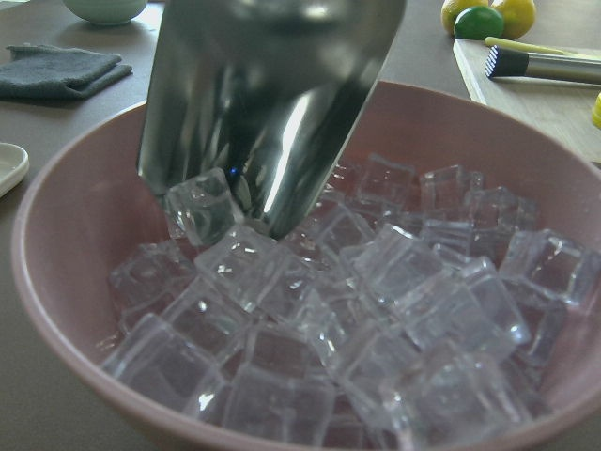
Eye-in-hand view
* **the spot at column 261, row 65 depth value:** 17.2 centimeters
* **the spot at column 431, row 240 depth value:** 16.5 centimeters
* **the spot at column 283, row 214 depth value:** 17.8 centimeters
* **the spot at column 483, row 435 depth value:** 8.3 centimeters
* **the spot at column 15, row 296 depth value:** 23.0 centimeters
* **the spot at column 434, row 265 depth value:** 13.4 centimeters
